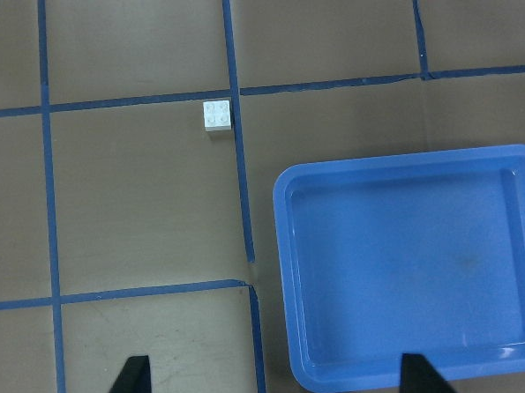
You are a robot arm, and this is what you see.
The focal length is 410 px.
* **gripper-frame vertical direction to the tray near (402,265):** down
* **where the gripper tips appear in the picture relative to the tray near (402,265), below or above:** below
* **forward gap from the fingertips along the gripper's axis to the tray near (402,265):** 0.345 m
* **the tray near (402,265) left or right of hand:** right
